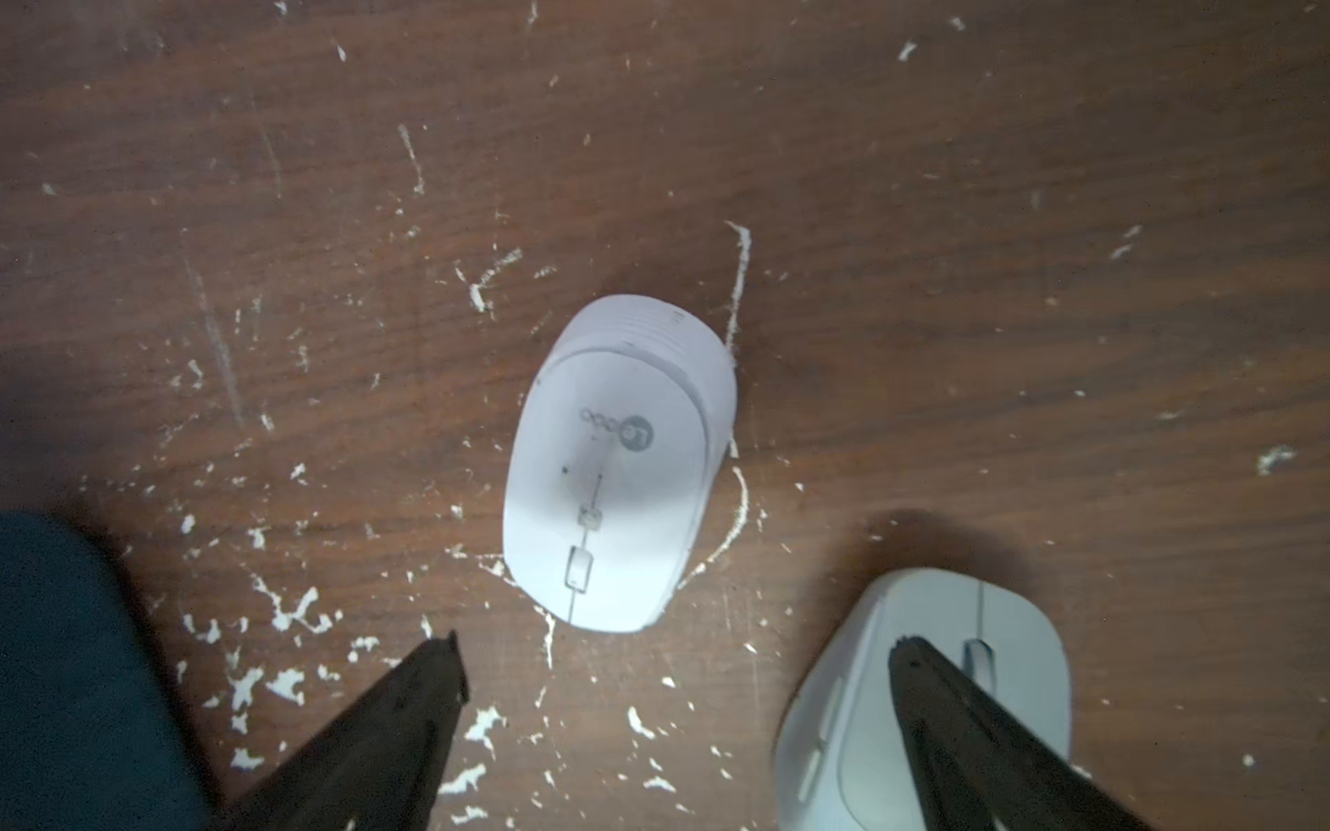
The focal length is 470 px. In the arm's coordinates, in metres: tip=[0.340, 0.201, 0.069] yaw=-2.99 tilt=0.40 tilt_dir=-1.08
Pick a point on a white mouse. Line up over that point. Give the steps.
White mouse: pixel (625, 425)
Going straight down, the gripper lands at: (692, 557)
Gap right in the image ≈ -0.017 m
Gap up in the image ≈ 0.044 m
Image right, in the arm's axes = (cos(yaw), sin(yaw)) = (cos(-2.99), sin(-2.99)) = (-0.989, -0.151)
Image up, in the arm's axes = (-sin(yaw), cos(yaw)) = (0.151, -0.989)
Move = gap right × image right + gap up × image up = -0.017 × (-0.989, -0.151) + 0.044 × (0.151, -0.989) = (0.023, -0.041) m
New position = tip + move = (0.340, 0.201) + (0.023, -0.041) = (0.363, 0.160) m
Distance to move = √(0.023² + (-0.041)²) = 0.047 m
Lined up already (within 0.02 m)? 0.047 ≥ 0.02, so no
